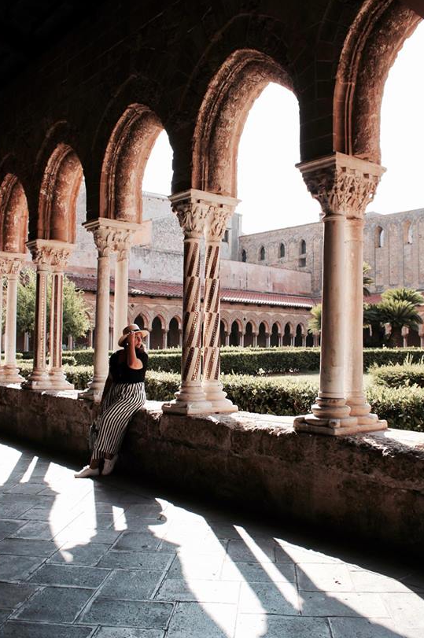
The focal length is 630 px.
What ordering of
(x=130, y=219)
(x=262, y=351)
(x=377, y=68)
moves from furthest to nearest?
(x=262, y=351)
(x=130, y=219)
(x=377, y=68)

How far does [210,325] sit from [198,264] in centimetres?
55

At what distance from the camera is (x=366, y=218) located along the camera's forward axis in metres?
43.7

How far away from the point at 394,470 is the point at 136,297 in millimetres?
22911

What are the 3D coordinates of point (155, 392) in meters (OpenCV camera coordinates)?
(-0.78, 1.01, 8.60)

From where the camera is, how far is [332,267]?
14.1 ft

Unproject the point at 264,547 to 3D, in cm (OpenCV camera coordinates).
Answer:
(31, 134, 365)

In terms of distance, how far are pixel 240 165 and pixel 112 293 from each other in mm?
19415

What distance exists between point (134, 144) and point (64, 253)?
6.61ft

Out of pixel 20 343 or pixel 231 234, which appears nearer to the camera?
pixel 20 343

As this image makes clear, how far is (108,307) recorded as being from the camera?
7.00m

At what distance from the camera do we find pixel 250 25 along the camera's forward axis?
4.89 meters

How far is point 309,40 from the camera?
4373 millimetres

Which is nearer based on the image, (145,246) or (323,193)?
(323,193)

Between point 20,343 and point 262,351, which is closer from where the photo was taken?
point 262,351

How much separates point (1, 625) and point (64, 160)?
635 cm

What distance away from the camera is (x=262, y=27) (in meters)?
4.79

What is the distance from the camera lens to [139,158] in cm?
690

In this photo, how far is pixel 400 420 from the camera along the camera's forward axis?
6.04 meters

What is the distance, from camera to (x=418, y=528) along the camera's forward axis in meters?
3.42

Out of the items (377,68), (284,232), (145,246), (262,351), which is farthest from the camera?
(284,232)

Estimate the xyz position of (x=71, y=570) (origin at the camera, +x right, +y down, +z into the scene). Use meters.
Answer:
(-0.74, 1.32, 3.29)

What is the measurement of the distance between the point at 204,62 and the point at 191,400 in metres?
2.88
